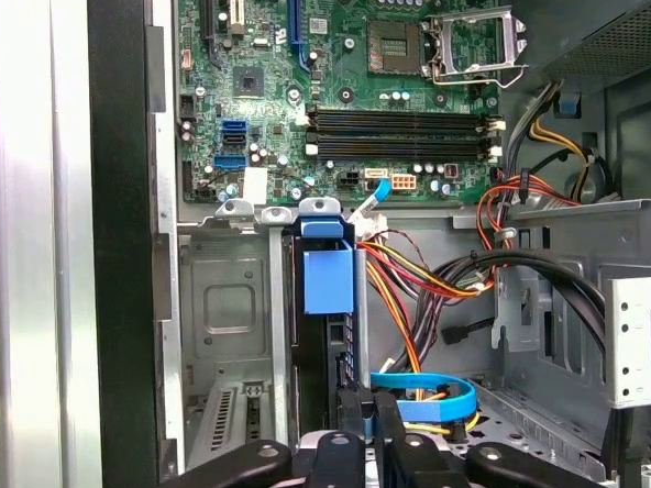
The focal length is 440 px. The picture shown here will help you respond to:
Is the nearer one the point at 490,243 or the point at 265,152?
the point at 265,152

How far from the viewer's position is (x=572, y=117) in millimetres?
361

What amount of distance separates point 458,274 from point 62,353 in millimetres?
289

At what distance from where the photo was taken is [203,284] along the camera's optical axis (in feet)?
1.063

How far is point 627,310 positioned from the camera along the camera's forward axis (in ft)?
0.645

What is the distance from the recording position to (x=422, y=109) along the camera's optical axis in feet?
1.088

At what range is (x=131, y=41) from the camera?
153 millimetres

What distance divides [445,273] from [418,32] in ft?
0.605

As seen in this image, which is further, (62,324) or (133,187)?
(62,324)

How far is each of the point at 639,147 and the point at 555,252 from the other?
137 millimetres

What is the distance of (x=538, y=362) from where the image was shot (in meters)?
0.307

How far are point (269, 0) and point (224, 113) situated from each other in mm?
90

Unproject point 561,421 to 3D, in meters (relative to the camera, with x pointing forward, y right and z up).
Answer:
(0.277, 0.154, -0.116)

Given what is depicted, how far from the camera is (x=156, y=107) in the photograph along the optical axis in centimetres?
16.0

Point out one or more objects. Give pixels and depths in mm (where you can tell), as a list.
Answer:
- thin blue cable [429,386]
- disk [327,279]: 181 mm

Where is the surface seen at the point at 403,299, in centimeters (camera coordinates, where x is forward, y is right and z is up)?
(32.6, 5.8, -4.2)

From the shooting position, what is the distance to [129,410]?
0.504 ft

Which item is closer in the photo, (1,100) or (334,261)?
(334,261)
